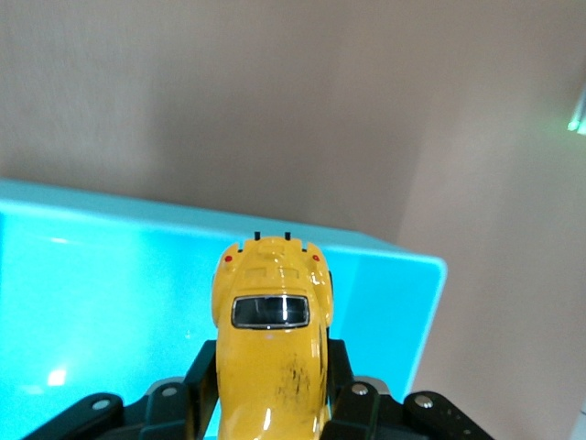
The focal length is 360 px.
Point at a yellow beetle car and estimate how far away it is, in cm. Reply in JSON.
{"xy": [271, 292], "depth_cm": 12.9}
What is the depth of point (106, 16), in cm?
23.2
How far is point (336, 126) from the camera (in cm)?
30.7
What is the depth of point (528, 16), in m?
0.351
